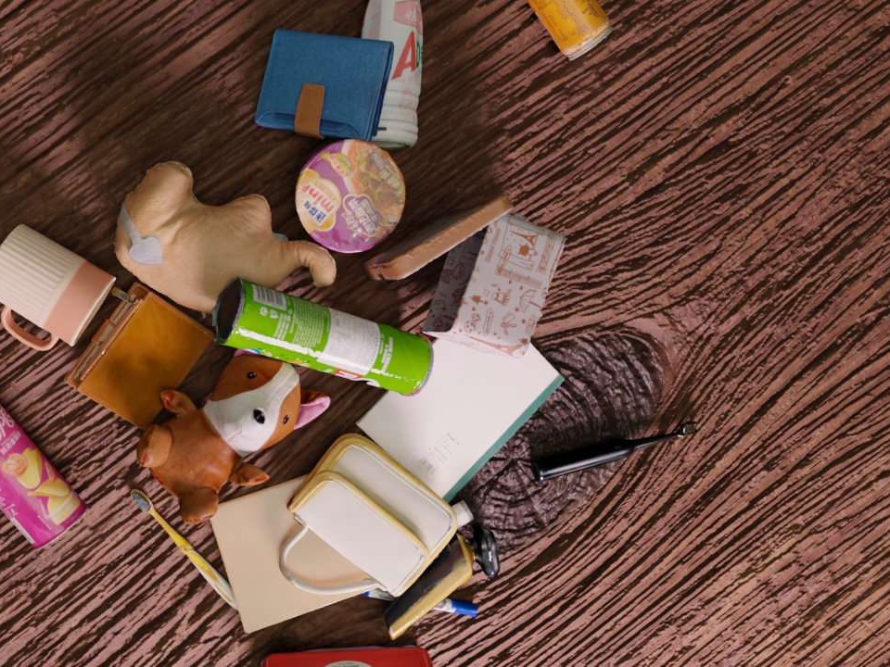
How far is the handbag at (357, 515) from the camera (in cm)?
93.8
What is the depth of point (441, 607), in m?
1.000
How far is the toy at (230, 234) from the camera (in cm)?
88.1
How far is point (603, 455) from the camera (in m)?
1.008
